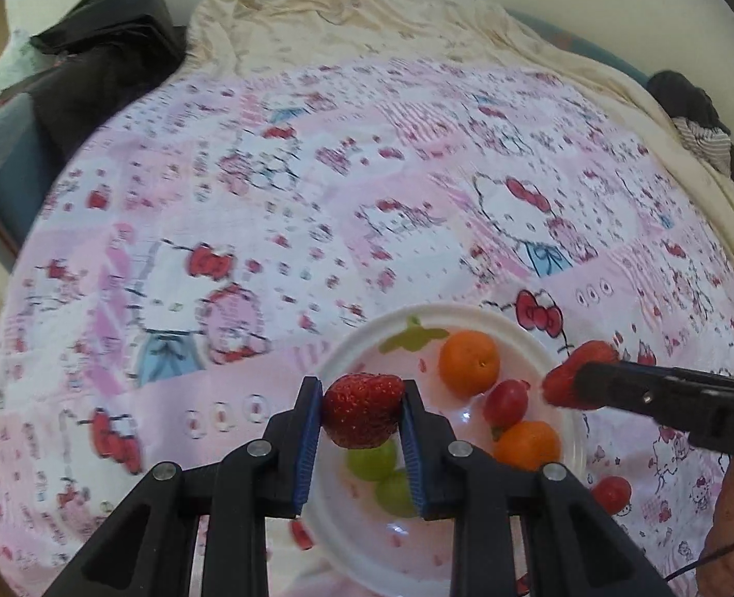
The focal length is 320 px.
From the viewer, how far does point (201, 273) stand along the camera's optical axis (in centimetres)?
22.5

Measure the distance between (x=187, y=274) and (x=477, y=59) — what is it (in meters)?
0.946

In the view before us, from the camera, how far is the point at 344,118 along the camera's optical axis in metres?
0.371

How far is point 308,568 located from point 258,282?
0.195 meters

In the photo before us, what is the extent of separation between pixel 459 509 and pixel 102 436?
210 mm

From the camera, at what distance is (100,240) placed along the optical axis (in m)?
0.210

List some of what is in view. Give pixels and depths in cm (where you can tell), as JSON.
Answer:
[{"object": "cream blanket", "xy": [355, 22]}, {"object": "strawberry", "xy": [362, 410], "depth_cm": 10.5}, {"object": "white plate", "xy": [340, 539], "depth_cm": 13.7}, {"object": "small red tomato", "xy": [611, 493]}, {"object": "red grape tomato", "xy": [505, 402], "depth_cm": 18.6}]

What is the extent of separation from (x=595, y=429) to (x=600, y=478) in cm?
4.1

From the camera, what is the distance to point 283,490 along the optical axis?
0.064 m

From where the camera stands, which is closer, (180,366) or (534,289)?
(180,366)

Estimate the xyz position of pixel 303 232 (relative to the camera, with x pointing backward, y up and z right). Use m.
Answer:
(-0.259, 0.055, -0.053)

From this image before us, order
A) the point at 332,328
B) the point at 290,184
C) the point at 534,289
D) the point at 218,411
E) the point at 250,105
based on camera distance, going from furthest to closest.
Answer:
the point at 250,105, the point at 290,184, the point at 534,289, the point at 332,328, the point at 218,411

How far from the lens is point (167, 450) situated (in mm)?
152

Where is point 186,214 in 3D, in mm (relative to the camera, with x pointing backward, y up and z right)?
(-256, 79, -167)

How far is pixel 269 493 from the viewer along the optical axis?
0.063 m

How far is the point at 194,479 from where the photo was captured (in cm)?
6.4

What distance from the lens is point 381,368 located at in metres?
0.208

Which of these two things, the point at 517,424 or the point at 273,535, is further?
the point at 517,424
